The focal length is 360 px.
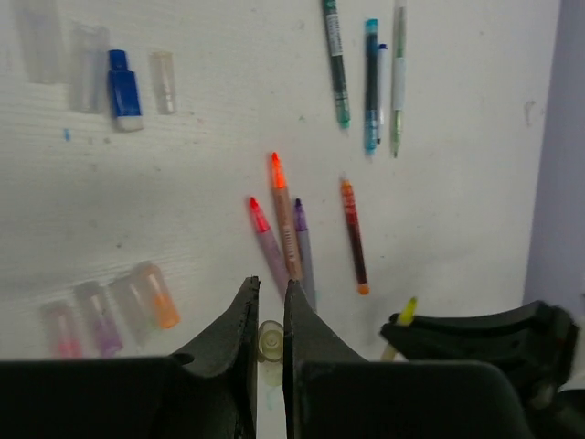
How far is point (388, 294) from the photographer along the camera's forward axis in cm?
38.6

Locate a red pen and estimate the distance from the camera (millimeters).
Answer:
(354, 233), 324 millimeters

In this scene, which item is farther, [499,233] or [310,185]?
[499,233]

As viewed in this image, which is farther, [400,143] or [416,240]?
[416,240]

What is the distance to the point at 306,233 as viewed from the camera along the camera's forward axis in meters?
0.28

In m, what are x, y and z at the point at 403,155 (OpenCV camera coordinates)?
(0.109, -0.069, 0.368)

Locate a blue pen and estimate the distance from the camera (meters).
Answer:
(371, 82), 0.314 meters

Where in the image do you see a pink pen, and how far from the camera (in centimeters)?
(265,240), 25.9 centimeters

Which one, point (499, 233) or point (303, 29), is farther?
point (499, 233)

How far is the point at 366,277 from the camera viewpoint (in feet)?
1.12

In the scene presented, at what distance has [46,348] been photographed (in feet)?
0.61

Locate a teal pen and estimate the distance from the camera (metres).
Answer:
[335,59], 0.281 metres

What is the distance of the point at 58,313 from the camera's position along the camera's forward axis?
0.611 ft

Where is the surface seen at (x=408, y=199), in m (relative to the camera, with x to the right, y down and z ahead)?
(0.118, -0.024, 0.383)

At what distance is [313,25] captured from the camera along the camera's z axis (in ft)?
0.88

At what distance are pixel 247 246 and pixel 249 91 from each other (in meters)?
0.11

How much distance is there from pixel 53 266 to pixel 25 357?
48 mm

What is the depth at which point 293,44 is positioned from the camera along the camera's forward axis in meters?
0.26

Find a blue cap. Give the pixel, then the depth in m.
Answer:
(383,47), 0.319 m

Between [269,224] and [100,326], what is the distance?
12.7 cm

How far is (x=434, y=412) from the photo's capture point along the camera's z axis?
0.100 feet

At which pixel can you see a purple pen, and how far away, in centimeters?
(303,247), 28.3 centimeters

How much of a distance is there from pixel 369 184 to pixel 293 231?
4.14 inches
